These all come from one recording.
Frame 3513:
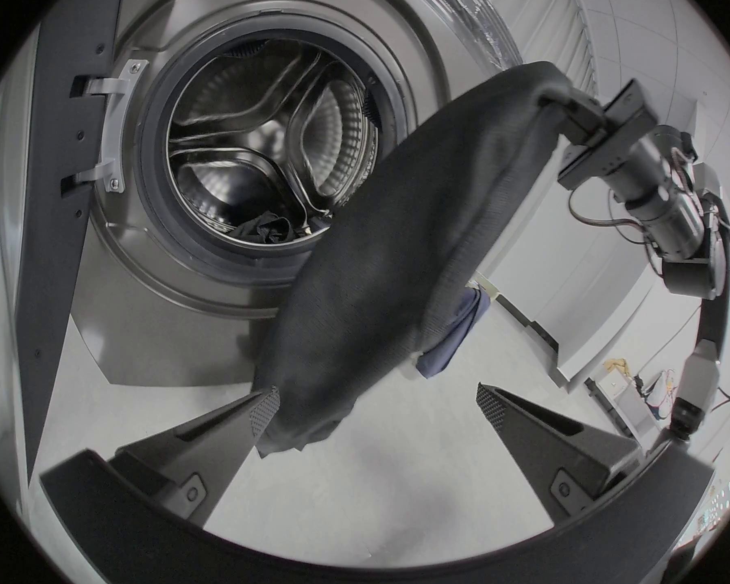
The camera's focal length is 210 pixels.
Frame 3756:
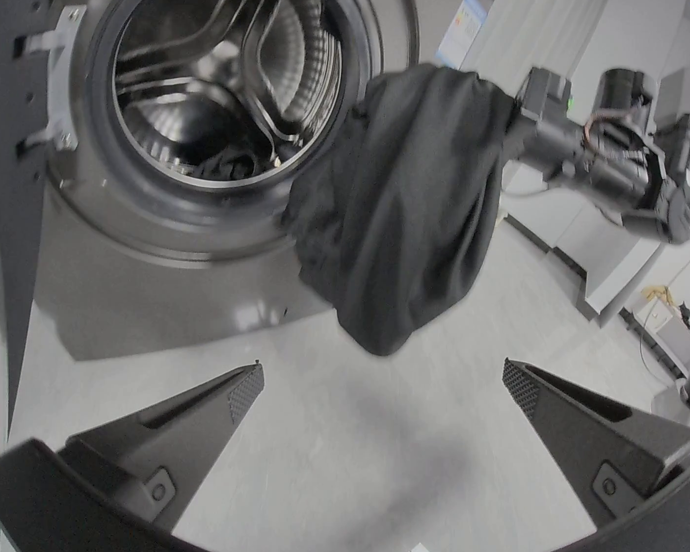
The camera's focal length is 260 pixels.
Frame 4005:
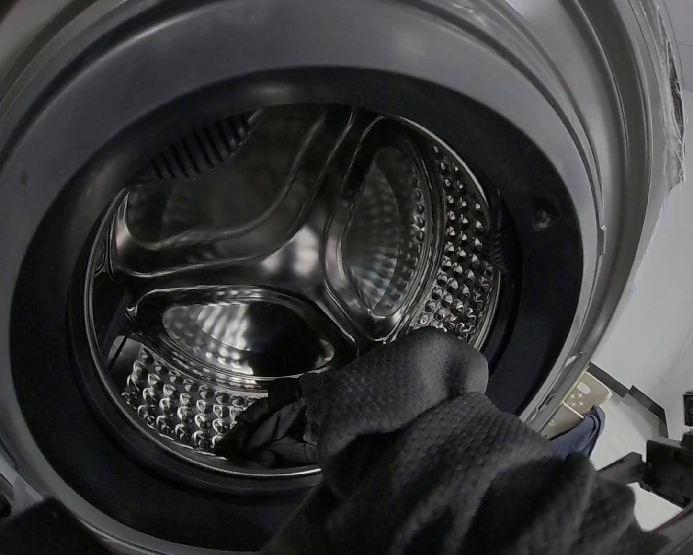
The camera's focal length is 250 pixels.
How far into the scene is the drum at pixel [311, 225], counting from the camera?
About 0.33 m.
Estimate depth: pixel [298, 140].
About 0.30 m.
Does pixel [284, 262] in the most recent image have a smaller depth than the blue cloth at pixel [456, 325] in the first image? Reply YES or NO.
YES.
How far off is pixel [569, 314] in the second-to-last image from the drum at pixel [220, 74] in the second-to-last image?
About 1.91 m.
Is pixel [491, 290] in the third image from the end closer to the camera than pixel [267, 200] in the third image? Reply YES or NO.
NO.
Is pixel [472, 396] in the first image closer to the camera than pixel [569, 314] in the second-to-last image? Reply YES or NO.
YES.
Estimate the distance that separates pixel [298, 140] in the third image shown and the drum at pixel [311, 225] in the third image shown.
About 0.11 m.
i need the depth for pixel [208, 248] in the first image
About 0.23 m.
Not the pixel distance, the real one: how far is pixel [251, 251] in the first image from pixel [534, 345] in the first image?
About 2.29 m.
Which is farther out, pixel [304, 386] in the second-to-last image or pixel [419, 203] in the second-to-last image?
Pixel [304, 386] in the second-to-last image.
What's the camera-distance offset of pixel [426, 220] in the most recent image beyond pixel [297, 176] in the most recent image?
About 0.11 m.
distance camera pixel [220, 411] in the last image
About 0.33 m.
